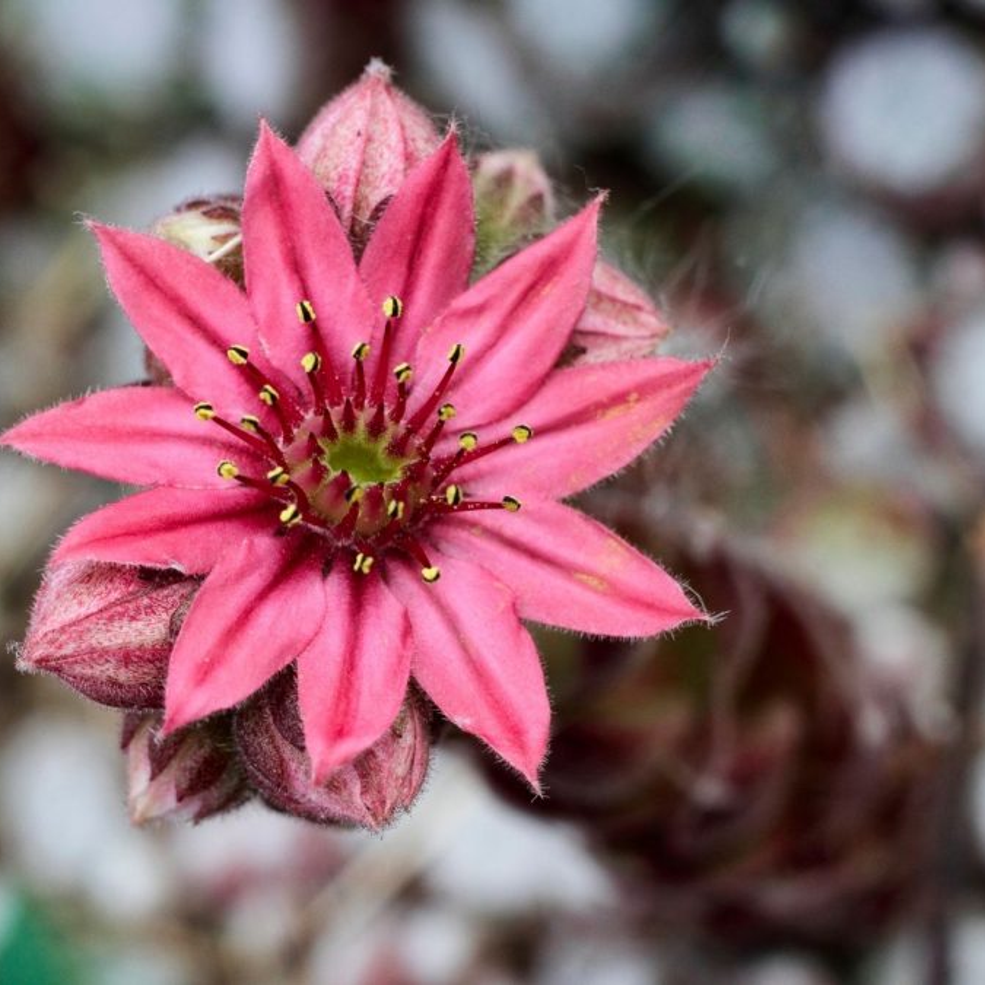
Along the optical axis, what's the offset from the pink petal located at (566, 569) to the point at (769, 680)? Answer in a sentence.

The point at (769, 680) sits deeper in the scene than the pink petal located at (566, 569), by 2.1 centimeters.

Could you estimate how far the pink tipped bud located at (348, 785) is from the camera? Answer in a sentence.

Relative to the camera, the pink tipped bud located at (348, 785) sits at a depth of 7.2 centimeters.

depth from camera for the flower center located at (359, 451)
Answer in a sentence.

The z-distance from the camera to the flower center located at (359, 451) is 8.0 centimeters.

